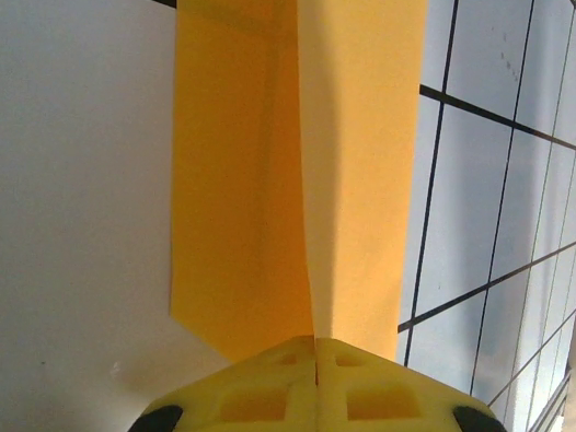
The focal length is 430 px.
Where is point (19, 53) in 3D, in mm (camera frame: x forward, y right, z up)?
(70, -43, 26)

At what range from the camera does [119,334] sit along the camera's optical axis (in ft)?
0.303

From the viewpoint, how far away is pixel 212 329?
0.110 meters

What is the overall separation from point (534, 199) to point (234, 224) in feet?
0.940

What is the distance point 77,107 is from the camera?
0.256 feet

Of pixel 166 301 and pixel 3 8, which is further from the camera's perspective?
pixel 166 301

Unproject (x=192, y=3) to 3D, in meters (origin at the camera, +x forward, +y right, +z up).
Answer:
(0.090, -0.020, 0.045)

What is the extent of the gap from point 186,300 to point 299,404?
4.6 centimetres

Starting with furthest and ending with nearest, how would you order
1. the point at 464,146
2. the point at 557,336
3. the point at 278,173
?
1. the point at 557,336
2. the point at 464,146
3. the point at 278,173

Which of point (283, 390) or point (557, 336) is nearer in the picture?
point (283, 390)

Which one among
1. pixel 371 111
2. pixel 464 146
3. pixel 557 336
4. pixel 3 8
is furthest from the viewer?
pixel 557 336

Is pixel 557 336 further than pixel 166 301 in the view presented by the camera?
Yes

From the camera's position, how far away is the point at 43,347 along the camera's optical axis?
0.082 metres

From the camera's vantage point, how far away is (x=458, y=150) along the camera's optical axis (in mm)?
200

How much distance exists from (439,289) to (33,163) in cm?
18.6

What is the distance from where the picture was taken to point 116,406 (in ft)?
0.312

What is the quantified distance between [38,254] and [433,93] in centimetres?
15.1

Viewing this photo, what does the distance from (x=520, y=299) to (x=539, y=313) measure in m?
0.082

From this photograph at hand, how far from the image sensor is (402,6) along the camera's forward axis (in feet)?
0.458

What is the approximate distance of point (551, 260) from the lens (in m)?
0.393

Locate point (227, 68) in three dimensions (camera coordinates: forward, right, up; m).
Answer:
(0.098, -0.014, 0.034)

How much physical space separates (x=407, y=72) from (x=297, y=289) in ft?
0.277

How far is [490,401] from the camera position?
1.046ft
